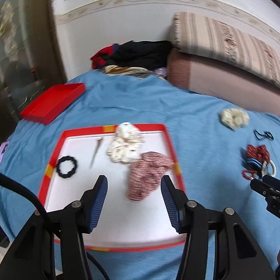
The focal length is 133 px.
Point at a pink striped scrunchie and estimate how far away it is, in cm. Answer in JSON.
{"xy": [146, 174], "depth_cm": 20.9}
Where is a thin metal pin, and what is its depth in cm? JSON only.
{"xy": [95, 150], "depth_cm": 29.2}
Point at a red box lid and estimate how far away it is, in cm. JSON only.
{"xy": [51, 103], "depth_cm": 46.7}
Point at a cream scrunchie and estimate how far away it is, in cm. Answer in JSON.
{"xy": [125, 144], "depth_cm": 26.2}
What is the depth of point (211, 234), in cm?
16.1
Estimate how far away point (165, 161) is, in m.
0.23
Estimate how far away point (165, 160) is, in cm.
23.5
